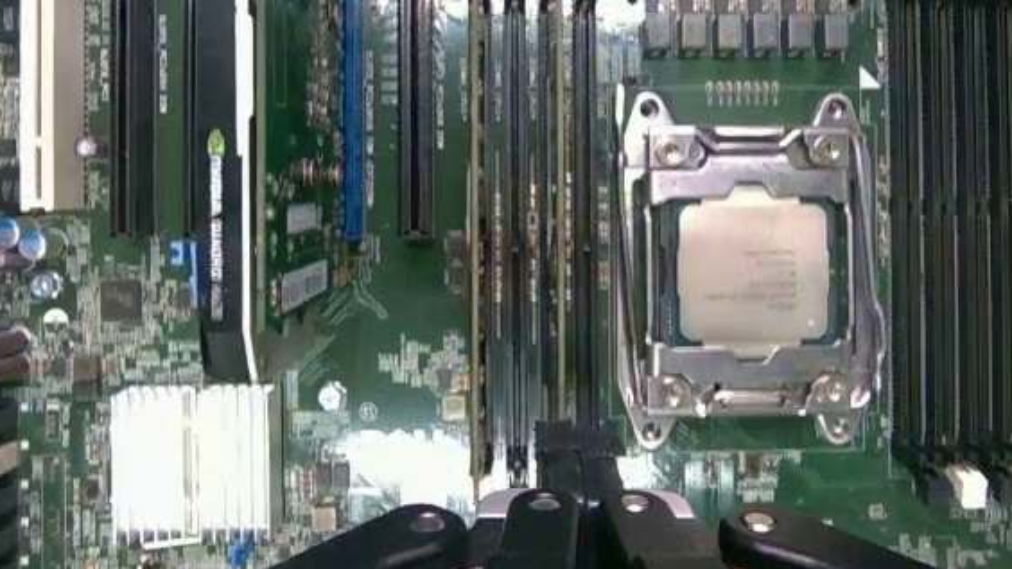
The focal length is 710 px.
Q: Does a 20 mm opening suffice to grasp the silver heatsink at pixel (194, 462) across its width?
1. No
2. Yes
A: 1
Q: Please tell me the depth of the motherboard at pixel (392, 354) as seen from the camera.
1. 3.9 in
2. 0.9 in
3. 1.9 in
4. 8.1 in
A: 4
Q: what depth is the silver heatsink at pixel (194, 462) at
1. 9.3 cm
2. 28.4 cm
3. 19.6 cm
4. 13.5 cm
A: 3
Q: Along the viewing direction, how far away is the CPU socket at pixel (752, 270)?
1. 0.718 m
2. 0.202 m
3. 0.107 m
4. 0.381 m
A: 2
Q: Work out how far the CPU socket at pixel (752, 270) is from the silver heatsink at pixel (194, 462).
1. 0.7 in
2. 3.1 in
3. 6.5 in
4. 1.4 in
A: 3
